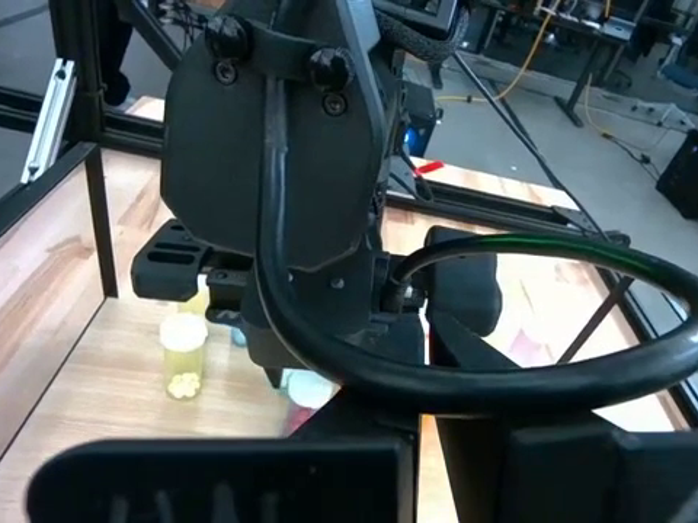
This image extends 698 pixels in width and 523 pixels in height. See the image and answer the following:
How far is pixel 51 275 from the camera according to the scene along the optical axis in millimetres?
456

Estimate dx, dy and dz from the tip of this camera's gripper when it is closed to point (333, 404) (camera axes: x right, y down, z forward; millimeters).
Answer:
(-21, 2, -42)

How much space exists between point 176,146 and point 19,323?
37.0 centimetres

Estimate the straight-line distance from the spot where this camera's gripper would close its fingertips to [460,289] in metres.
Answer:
0.129

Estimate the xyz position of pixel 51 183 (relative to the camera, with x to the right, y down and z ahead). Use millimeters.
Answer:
(-163, -43, 272)

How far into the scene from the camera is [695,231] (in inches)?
106.96

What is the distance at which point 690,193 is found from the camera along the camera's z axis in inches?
111.32

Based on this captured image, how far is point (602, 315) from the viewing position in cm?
38.4

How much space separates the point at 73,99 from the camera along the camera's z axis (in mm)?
595

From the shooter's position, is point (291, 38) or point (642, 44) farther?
point (642, 44)

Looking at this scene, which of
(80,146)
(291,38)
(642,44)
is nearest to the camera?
(291,38)

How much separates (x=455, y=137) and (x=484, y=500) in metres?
3.170

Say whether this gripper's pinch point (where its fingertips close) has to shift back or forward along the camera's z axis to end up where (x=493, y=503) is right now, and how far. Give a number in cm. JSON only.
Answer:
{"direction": "back", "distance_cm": 4.6}

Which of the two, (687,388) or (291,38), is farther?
(687,388)

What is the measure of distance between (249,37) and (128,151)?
59.8cm

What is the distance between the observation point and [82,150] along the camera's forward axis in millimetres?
302

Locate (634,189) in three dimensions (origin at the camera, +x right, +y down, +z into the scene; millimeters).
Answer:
(1923, -485, 3021)

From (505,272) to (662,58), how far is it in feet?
14.038

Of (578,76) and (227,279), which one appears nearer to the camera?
(227,279)

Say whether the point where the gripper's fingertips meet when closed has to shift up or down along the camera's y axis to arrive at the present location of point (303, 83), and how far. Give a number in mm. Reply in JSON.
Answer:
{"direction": "up", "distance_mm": 61}

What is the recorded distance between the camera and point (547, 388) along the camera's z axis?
6.3cm

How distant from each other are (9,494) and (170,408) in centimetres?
9.0

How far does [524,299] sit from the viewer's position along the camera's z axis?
0.570 metres

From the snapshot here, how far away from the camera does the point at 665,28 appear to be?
3545 millimetres

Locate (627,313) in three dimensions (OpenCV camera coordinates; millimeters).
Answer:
(359, 67, 581)

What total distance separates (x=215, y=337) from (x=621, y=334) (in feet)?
1.548

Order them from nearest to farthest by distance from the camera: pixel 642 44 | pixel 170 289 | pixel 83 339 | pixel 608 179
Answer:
pixel 170 289
pixel 83 339
pixel 608 179
pixel 642 44
